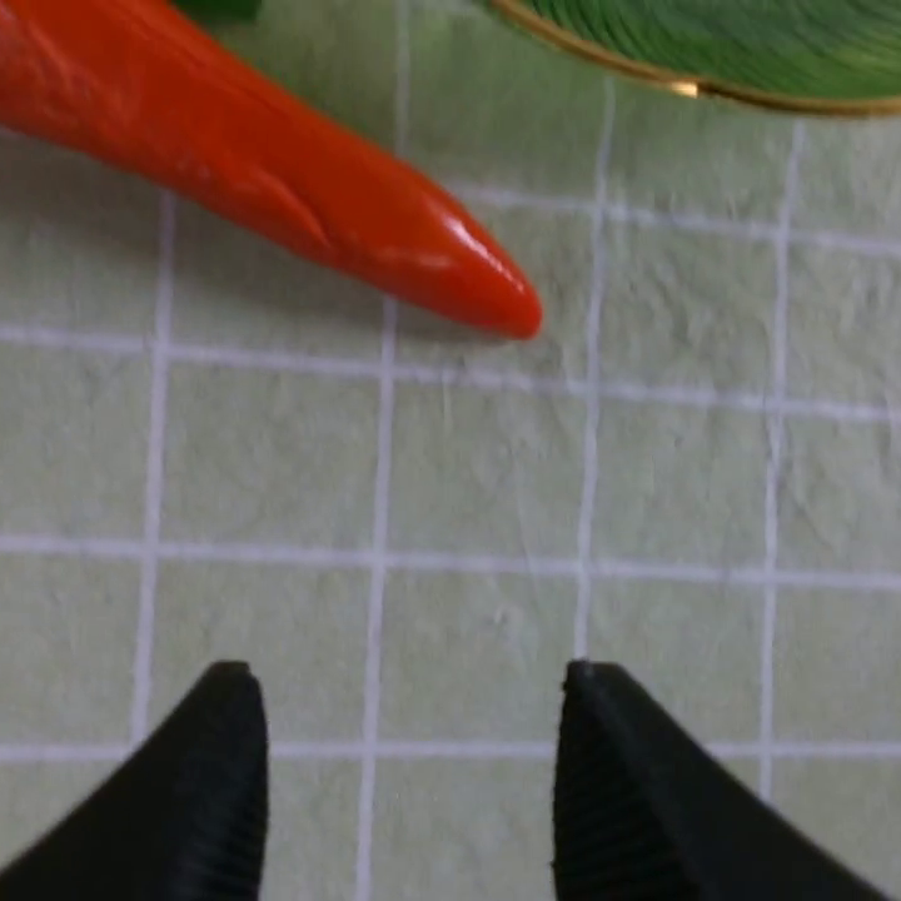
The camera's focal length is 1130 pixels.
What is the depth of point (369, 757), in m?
0.237
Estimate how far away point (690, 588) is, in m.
0.259
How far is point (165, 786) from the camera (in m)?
0.088
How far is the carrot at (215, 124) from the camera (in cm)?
20.6
